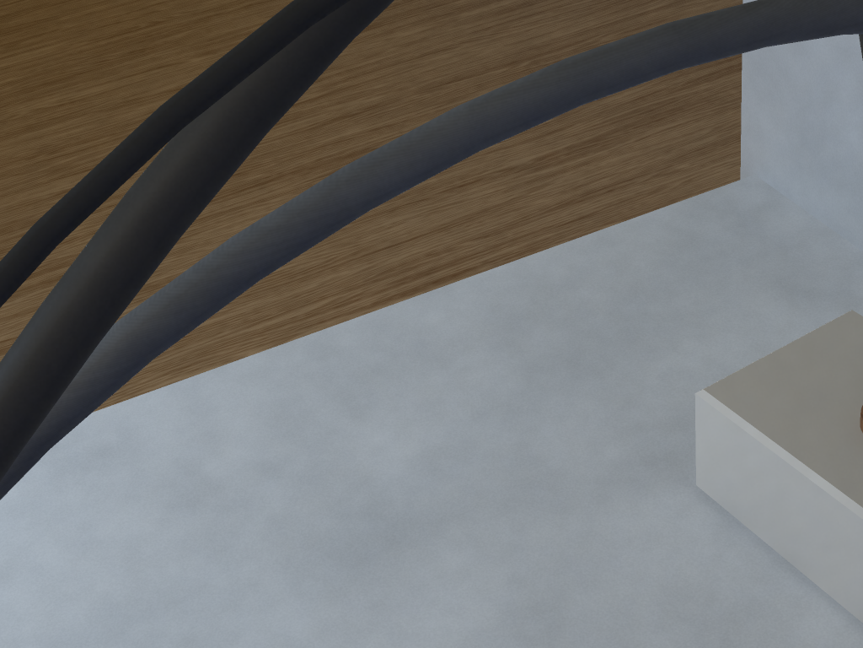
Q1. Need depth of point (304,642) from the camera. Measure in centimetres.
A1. Around 44.4 cm.

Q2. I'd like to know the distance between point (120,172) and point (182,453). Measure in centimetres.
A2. Around 37.0 cm.

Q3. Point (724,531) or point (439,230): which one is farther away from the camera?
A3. Point (439,230).

